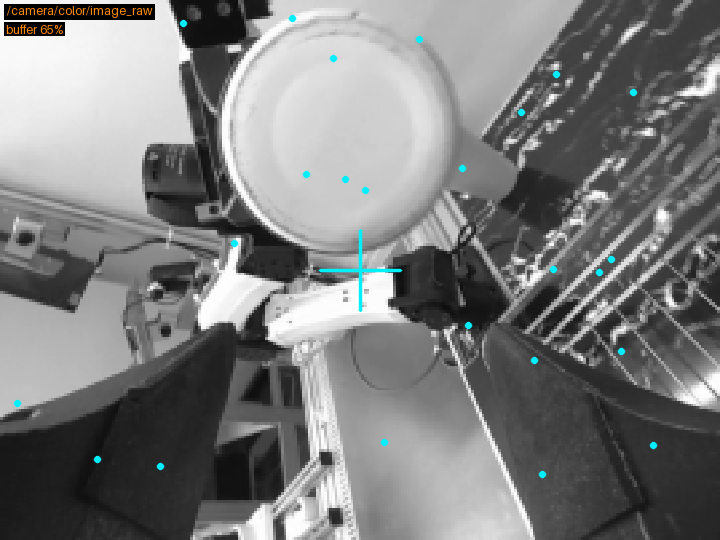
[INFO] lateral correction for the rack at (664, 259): right 28.7 cm
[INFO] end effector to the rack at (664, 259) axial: 19.6 cm
